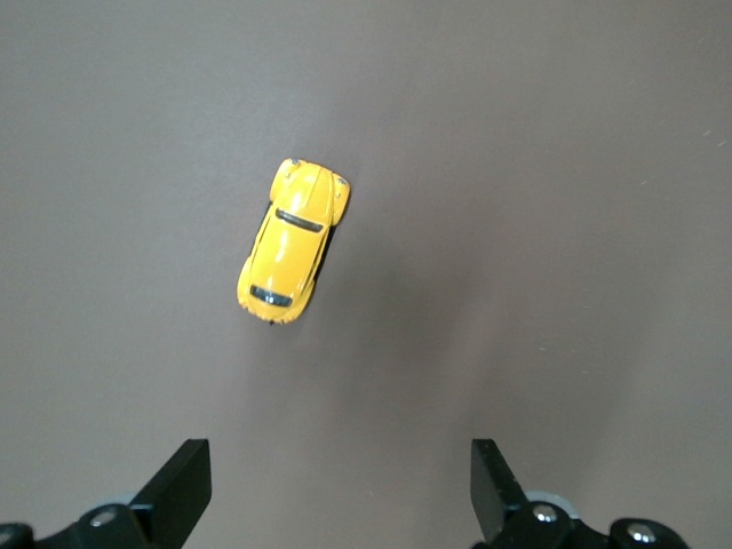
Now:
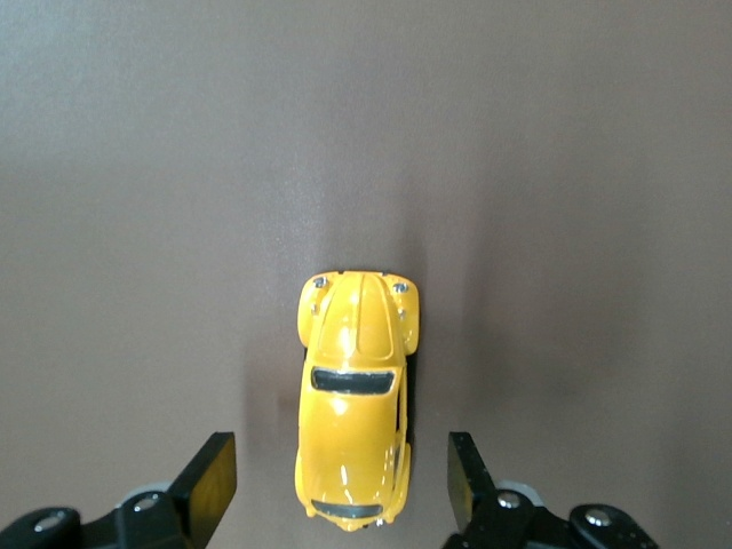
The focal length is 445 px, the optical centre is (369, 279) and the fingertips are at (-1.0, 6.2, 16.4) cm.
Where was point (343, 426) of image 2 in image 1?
[285, 242]
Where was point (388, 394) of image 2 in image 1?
[318, 234]
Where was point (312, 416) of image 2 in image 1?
[268, 232]
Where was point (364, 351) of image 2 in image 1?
[309, 208]
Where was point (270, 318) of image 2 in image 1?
[251, 177]
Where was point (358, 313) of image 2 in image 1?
[313, 187]
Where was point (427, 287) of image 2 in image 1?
[355, 189]
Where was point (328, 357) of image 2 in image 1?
[287, 206]
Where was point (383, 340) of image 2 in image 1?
[323, 206]
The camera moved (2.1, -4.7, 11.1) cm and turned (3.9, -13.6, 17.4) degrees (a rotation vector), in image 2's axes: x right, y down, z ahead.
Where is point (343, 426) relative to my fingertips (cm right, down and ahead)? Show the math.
Same point in image 1: (285, 242)
Lens distortion: small
With the camera's turn undone = (285, 242) rotated by (-3.9, 13.6, -17.4) degrees = (388, 283)
Parallax in y = 283 - 426 = -143 px
Pixels from centre = 283 - 279 = 4 px
Depth = (focal length * move down - pixels from centre * move ahead) / parallax = (445 * (-4.7) - 4 * 11.1) / (-143) = (-2091.5 - 44.4) / (-143) = -2135.9 / (-143) = 14.9 cm
Right of the camera = (x - centre x) * depth / focal length = (343 - 369) * 14.9 / 445 = -0.9 cm
Down from the camera = (y - centre y) * depth / focal length = (426 - 279) * 14.9 / 445 = 4.9 cm
From the fingertips = (right, down, depth) - fingertips = (-0.9, 4.9, 14.9) - (-1.0, 6.2, 16.4) = (0.1, -1.3, -1.5) cm
Is that point where the fingertips would close? maybe
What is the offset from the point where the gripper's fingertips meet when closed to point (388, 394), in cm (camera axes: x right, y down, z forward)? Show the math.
Same point in image 1: (318, 234)
Lens distortion: small
With the camera's turn undone = (318, 234) rotated by (-3.9, 13.6, -17.4) degrees = (416, 265)
Parallax in y = 265 - 394 = -129 px
Pixels from centre = 265 - 279 = -14 px
Depth = (focal length * move down - pixels from centre * move ahead) / parallax = (445 * (-4.7) - (-14) * 11.1) / (-129) = (-2091.5 - (-155.4)) / (-129) = -1936.1 / (-129) = 15.0 cm
Right of the camera = (x - centre x) * depth / focal length = (388 - 369) * 15.0 / 445 = 0.6 cm
Down from the camera = (y - centre y) * depth / focal length = (394 - 279) * 15.0 / 445 = 3.9 cm
From the fingertips = (right, down, depth) - fingertips = (0.6, 3.9, 15.0) - (-1.0, 6.2, 16.4) = (1.6, -2.3, -1.4) cm
Is that point where the fingertips would close? no
